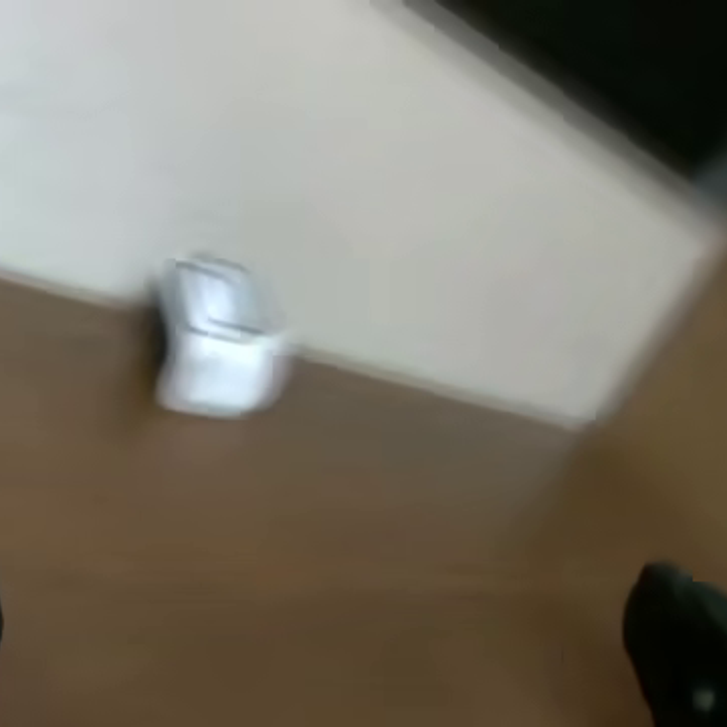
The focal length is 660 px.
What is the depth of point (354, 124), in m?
0.620
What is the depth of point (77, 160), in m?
0.538
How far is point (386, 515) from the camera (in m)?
0.510
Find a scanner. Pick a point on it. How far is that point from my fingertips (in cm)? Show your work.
Where the fingertips would meet: pixel (303, 597), depth ~ 9.5 cm
Scanner: pixel (215, 340), depth ~ 49.7 cm
Ahead = object depth - fingertip depth = 49.7 - 9.5 = 40.2 cm
Right of the fingertips ~ -7.1 cm
Down from the fingertips ~ -5.3 cm
Straight-line distance = sqrt(ahead**2 + right**2 + down**2) = sqrt(40.2**2 + (-7.1)**2 + (-5.3)**2) = 41.2 cm
